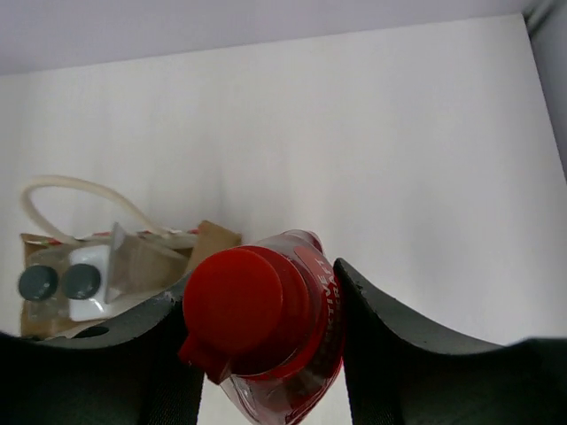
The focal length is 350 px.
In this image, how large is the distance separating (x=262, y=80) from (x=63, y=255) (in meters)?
0.392

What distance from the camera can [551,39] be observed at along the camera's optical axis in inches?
21.24

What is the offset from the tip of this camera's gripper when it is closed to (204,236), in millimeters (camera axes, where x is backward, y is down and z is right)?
(-214, 2, -79)

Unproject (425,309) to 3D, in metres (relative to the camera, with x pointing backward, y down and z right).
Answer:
(-0.467, 0.127, 0.193)

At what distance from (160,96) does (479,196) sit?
529 mm

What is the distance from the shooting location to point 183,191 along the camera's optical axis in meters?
0.542

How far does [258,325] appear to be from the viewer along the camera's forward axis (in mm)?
78

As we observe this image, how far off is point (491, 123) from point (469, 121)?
3.2 cm

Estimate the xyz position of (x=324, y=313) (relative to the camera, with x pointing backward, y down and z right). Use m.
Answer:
(-0.101, 0.029, 0.012)

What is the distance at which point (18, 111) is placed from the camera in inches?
23.94

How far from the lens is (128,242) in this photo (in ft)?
1.141

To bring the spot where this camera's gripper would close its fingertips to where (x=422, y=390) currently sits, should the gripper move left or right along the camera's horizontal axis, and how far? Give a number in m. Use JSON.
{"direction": "right", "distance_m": 0.027}

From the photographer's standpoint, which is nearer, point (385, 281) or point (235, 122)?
point (385, 281)

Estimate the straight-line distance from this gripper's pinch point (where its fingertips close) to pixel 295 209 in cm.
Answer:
37.0

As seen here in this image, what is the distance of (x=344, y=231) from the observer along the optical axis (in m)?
0.502

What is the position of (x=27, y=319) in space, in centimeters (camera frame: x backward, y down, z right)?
(-36.3, 11.0, -27.0)

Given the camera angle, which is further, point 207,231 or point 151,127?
point 151,127

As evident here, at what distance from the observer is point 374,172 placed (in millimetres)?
518

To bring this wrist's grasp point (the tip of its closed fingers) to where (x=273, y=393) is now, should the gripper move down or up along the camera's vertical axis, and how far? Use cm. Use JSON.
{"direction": "down", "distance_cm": 3.3}

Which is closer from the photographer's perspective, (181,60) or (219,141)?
(219,141)

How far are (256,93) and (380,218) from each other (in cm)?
28.3

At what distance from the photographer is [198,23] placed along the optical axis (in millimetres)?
544

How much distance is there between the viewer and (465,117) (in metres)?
0.524

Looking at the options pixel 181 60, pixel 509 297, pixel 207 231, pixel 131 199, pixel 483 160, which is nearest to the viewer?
pixel 207 231

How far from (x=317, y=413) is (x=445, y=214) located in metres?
0.324

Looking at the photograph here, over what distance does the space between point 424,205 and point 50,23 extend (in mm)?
635

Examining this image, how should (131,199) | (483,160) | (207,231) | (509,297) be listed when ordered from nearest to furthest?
(207,231) → (509,297) → (483,160) → (131,199)
